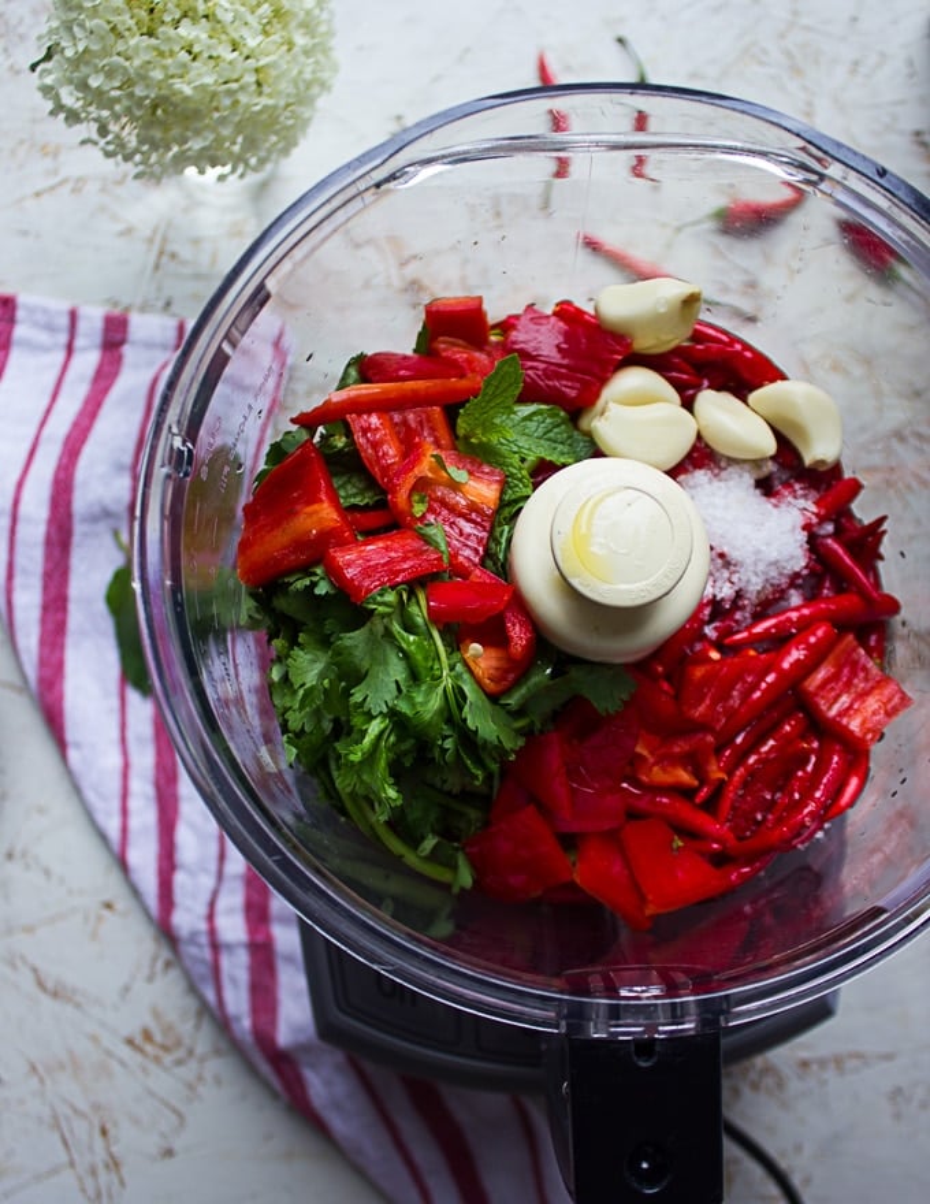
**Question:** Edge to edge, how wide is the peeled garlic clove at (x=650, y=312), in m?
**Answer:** Just about 0.021 m.

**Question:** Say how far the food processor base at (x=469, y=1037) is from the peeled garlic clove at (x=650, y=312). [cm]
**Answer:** I'd say 22.3 cm.

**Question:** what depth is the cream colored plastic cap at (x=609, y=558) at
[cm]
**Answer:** The depth is 48.9 cm.

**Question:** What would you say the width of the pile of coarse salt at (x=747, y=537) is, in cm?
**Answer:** roughly 4.1 cm

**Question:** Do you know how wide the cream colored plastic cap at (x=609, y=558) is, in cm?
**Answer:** It measures about 5.3 cm.

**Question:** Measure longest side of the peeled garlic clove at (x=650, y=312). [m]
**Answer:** Around 0.030 m long.

